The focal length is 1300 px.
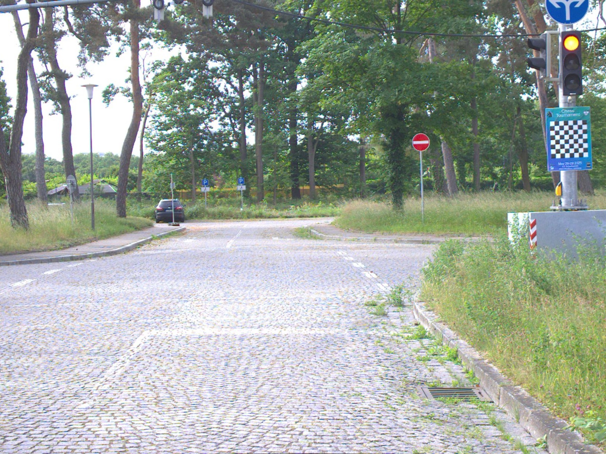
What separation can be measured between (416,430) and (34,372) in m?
4.01

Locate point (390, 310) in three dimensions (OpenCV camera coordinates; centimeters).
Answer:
(109, 103, 1614)

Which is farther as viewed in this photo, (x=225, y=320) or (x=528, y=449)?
(x=225, y=320)

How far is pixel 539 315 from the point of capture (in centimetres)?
1208

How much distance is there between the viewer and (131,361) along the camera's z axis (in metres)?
11.5

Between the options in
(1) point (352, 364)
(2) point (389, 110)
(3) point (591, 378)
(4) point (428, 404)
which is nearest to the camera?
(3) point (591, 378)

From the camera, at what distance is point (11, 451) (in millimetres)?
7638

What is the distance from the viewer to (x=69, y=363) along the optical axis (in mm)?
11710

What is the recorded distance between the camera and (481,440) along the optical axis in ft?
27.3

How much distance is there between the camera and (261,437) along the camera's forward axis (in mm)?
7986

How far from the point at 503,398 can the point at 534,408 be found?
40.4 inches

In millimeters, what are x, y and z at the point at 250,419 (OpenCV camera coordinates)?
(-354, 1278, 8678)

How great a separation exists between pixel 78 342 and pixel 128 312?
3.25 meters

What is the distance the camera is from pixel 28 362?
39.1 ft

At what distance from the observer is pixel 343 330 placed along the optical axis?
14277 mm

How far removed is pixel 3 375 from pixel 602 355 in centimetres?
504

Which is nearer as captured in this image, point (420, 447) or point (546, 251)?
point (420, 447)

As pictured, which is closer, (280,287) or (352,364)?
(352,364)

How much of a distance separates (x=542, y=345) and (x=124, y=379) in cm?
340

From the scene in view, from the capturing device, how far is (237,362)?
11600 millimetres

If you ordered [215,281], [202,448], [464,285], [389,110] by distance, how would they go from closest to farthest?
1. [202,448]
2. [464,285]
3. [215,281]
4. [389,110]

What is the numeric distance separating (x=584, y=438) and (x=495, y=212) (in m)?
33.6

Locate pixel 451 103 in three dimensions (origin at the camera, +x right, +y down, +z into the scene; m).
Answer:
(5.36, -4.44, 46.73)
